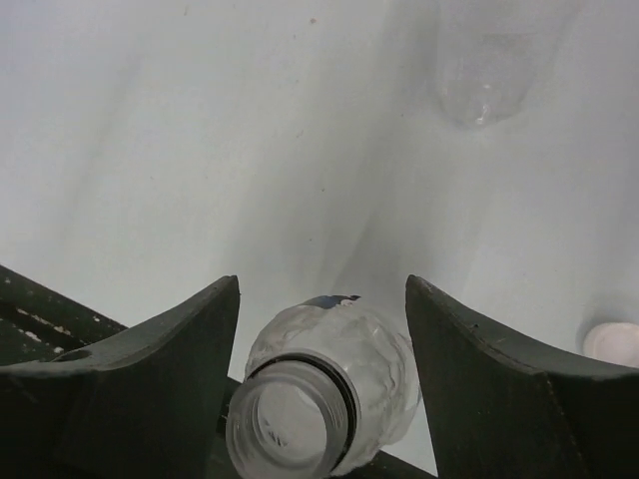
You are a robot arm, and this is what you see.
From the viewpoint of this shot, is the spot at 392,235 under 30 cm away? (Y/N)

Y

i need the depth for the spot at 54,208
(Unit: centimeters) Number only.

29.6

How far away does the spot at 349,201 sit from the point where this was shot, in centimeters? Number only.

24.9

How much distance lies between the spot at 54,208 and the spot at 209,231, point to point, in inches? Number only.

5.2

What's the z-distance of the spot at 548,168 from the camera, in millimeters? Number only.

227

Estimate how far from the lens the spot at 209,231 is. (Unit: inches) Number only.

10.5

